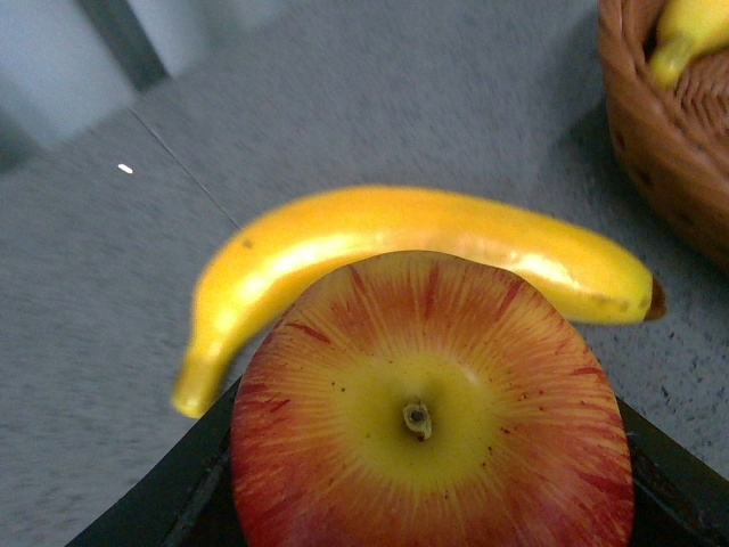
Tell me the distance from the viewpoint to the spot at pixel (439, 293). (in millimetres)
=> 71 mm
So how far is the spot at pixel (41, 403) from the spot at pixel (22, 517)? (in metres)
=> 0.045 m
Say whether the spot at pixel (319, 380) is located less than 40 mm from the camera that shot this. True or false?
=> false
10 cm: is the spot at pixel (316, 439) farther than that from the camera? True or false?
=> false
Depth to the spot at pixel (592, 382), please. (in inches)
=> 2.6 in
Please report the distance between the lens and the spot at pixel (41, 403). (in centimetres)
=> 19.8 cm
